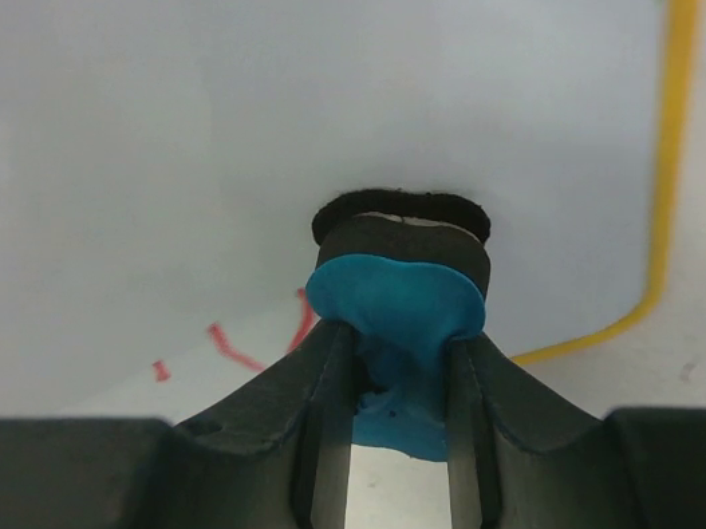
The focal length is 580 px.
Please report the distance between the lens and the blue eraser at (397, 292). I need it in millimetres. 113 mm
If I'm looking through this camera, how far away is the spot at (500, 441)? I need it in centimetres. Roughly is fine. 7 cm
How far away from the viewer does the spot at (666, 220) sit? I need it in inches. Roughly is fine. 7 in
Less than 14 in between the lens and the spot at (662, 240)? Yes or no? yes
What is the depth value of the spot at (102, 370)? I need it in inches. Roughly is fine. 9 in
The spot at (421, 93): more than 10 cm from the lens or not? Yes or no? yes
